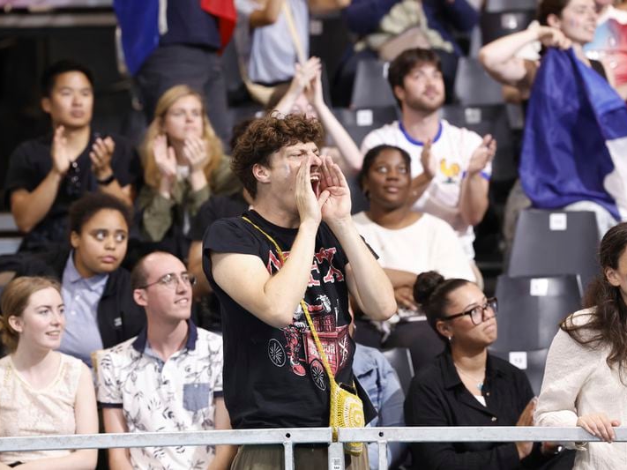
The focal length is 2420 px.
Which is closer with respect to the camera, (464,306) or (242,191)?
(464,306)

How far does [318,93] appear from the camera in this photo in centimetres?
1225

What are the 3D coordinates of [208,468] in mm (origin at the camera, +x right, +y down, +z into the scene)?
(-357, 796, 8248)

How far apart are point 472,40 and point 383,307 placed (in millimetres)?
10004

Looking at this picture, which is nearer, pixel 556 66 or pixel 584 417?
pixel 584 417

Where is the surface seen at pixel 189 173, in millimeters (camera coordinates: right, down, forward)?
(-601, -298, 11708)

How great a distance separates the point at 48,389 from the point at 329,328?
8.83 ft

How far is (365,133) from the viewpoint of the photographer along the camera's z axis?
13.6m

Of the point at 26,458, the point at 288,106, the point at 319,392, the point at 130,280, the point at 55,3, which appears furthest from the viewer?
the point at 55,3

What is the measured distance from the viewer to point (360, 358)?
893 centimetres

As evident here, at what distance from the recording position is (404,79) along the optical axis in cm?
1252

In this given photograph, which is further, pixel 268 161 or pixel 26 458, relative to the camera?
pixel 26 458

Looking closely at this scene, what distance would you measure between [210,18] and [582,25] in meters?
2.38

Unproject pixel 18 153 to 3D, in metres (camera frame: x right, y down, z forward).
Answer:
(-1.48, -0.41, 12.13)

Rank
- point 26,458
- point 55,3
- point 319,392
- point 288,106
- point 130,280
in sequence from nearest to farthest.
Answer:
point 319,392 → point 26,458 → point 130,280 → point 288,106 → point 55,3

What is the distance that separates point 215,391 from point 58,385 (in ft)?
1.88

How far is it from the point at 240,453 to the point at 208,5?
281 inches

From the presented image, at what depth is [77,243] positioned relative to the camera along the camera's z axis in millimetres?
10424

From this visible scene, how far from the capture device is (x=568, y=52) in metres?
11.8

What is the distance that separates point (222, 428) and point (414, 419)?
2.25 feet

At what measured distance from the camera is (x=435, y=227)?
10964 mm

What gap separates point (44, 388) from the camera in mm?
8799

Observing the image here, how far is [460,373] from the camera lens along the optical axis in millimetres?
8909
